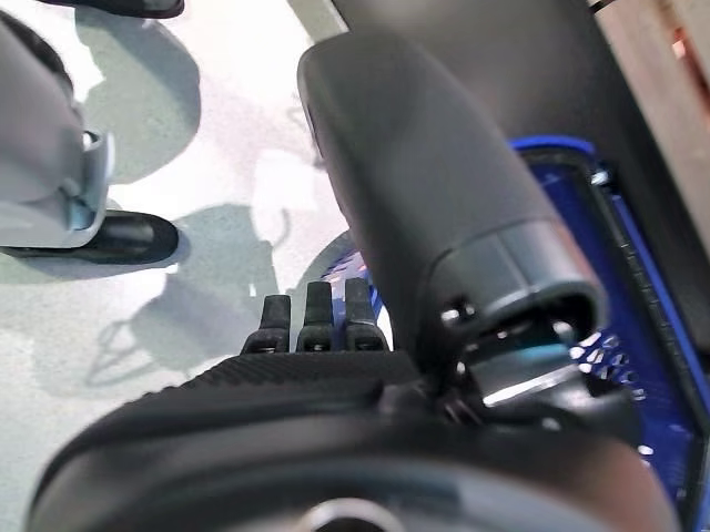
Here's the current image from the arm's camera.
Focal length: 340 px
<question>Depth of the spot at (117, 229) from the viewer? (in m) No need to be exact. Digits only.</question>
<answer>0.40</answer>
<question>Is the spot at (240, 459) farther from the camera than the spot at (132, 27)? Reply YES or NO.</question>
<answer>NO</answer>
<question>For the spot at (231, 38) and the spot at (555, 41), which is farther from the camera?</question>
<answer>spot at (231, 38)</answer>
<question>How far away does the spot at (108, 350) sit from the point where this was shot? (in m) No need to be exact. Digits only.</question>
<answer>0.41</answer>
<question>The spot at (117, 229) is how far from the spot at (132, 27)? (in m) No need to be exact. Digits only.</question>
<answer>0.28</answer>
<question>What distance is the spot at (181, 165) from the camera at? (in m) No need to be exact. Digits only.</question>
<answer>0.46</answer>
